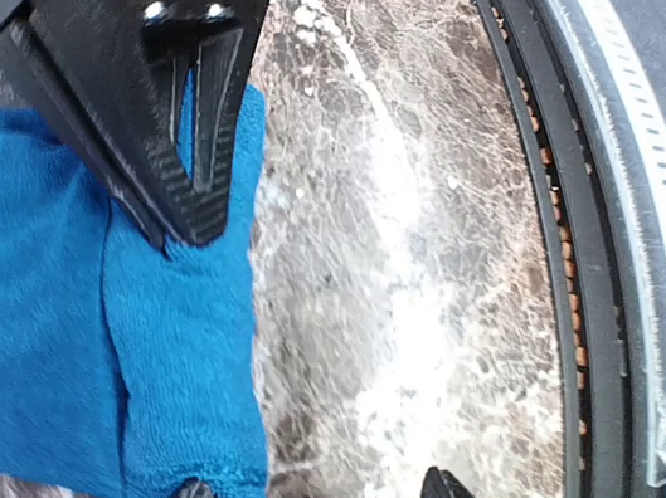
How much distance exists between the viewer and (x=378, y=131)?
175mm

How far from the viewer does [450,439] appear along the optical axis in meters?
0.149

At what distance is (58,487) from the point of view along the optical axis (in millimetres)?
120

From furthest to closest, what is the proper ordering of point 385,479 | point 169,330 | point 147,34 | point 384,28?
1. point 384,28
2. point 385,479
3. point 169,330
4. point 147,34

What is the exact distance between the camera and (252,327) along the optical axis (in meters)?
0.127

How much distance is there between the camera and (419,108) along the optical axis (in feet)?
0.597

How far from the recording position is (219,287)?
119 millimetres

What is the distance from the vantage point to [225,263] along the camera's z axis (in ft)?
0.402

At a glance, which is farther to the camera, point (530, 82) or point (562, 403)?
point (530, 82)

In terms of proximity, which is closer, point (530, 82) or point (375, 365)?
point (375, 365)

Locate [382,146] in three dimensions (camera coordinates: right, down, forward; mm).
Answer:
(20, -42, 174)

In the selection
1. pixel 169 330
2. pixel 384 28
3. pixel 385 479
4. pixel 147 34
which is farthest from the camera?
pixel 384 28

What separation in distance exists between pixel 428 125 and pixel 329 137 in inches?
1.78

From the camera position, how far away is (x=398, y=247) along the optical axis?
0.164 metres

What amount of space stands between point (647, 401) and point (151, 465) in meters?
0.216

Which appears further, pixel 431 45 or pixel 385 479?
pixel 431 45

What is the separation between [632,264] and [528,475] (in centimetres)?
11.5

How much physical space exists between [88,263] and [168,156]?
0.188 feet

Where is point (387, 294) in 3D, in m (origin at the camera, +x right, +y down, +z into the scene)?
(0.020, 0.017, 0.159)

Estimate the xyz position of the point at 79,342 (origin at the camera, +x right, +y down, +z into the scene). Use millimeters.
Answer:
(-82, 30, 122)

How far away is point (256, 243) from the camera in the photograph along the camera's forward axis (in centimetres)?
15.5

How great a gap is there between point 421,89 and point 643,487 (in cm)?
22.5

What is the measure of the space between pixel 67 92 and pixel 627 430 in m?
0.253
